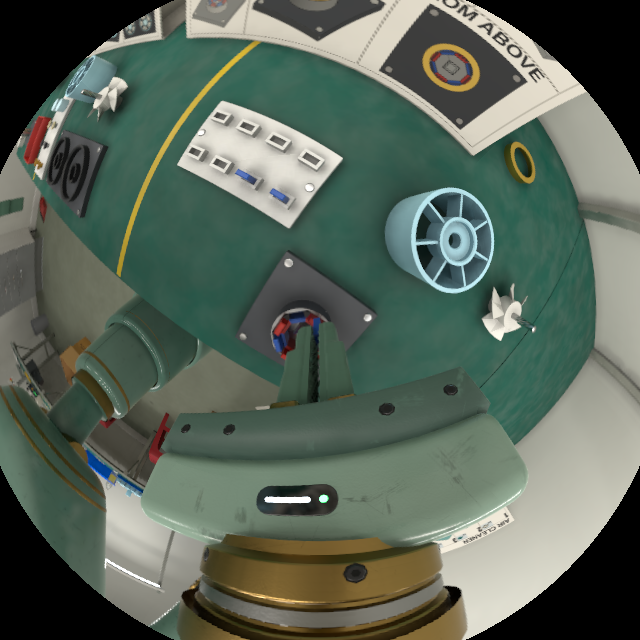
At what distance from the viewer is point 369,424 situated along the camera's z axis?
0.052 meters

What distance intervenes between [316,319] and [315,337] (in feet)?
0.081

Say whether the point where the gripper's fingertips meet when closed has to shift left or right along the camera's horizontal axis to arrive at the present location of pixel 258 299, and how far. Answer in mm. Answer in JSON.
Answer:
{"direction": "left", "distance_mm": 59}

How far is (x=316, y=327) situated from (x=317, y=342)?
0.012 metres

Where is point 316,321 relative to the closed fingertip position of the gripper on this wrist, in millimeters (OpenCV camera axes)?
(-2, -11, 9)

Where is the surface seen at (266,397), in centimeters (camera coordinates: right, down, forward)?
(-36.3, 52.6, 134.3)

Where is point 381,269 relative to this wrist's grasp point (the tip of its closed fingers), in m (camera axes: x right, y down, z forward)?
(0.063, -0.063, 0.052)

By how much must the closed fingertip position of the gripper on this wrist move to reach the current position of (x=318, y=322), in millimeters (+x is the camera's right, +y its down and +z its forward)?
(0, -10, 6)

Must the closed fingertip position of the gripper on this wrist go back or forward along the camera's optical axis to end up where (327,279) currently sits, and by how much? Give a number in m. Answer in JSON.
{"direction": "forward", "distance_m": 0.042}

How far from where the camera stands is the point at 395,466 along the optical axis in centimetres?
3.8

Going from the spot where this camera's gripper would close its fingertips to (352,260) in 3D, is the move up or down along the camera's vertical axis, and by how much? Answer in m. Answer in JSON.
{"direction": "up", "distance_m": 0.070}

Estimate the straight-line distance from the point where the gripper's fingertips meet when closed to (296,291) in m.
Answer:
0.064

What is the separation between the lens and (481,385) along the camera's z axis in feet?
0.923

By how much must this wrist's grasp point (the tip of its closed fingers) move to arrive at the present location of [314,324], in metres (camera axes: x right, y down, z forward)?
(-0.003, -0.008, 0.005)

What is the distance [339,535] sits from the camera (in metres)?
0.026

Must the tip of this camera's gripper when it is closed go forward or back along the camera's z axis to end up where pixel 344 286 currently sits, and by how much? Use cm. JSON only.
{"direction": "forward", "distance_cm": 6.0}

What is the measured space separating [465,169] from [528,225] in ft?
0.441

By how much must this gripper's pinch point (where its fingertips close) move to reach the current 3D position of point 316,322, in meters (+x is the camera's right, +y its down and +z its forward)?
(-0.002, -0.010, 0.007)

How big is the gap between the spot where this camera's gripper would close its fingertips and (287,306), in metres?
0.058

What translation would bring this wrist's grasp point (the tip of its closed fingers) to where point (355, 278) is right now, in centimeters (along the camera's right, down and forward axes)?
(3.7, -5.3, 5.6)
